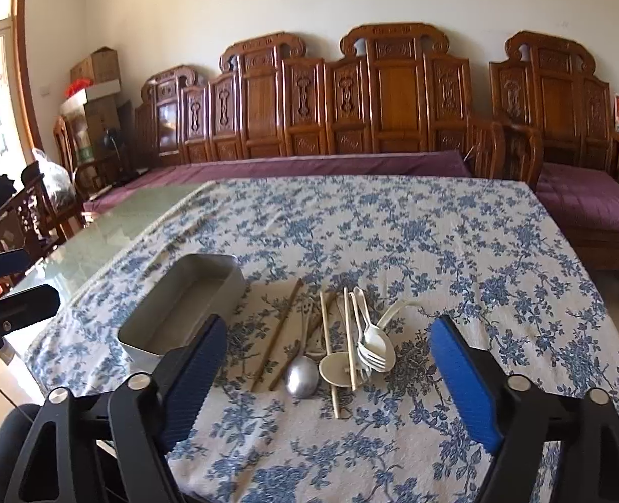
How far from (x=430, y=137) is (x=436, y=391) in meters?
1.278

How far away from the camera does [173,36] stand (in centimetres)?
149.5

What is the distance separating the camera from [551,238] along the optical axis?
47.0 centimetres

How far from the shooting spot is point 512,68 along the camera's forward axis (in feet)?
3.352

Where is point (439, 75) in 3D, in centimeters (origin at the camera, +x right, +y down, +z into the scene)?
(58.8, -81.1, 116.5)

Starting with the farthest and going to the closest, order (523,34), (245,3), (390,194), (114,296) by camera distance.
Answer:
(245,3)
(523,34)
(390,194)
(114,296)

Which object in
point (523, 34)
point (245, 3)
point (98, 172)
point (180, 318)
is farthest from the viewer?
point (98, 172)

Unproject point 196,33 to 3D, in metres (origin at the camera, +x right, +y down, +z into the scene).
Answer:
(-0.714, -1.310, 1.450)

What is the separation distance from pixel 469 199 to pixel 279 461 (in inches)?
25.84

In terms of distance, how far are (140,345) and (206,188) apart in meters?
0.645

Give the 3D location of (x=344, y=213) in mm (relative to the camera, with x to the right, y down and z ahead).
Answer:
(76, -82, 667)

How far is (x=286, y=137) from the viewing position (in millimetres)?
1528

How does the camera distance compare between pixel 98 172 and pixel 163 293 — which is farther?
pixel 98 172

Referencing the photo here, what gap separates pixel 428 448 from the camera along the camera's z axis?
0.784ft

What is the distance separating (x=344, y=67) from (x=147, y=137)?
4.657 ft

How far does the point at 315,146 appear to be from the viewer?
1.494 meters

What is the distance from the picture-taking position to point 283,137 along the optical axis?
5.030 ft

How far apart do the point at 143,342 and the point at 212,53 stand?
5.692 ft

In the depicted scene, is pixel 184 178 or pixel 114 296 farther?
pixel 184 178

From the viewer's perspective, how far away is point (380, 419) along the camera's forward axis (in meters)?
0.279

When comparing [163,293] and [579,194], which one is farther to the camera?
[579,194]

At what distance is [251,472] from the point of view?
0.804ft

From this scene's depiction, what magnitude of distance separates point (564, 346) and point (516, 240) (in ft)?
0.854
